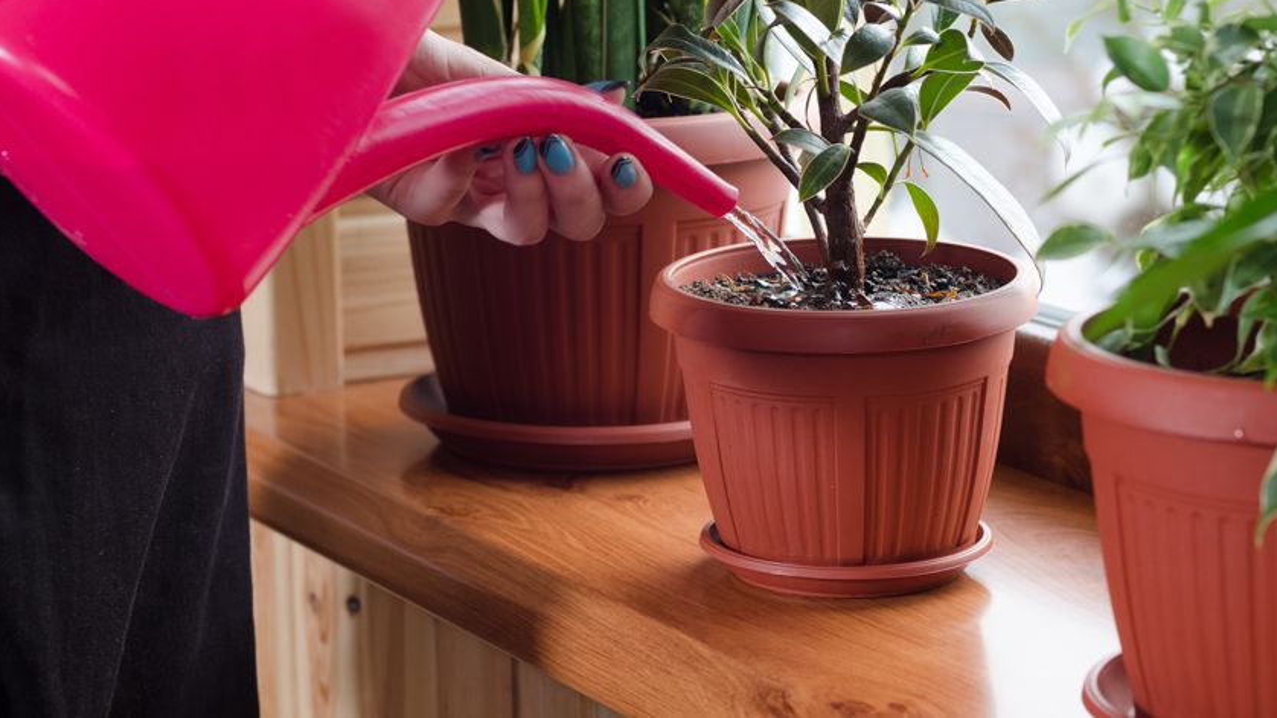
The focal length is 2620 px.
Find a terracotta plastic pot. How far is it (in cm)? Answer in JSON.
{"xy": [846, 426], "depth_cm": 122.3}
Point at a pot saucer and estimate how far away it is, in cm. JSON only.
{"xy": [547, 438], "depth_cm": 146.7}
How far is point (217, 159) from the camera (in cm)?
98.1
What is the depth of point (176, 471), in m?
1.429
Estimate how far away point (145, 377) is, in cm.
138.5
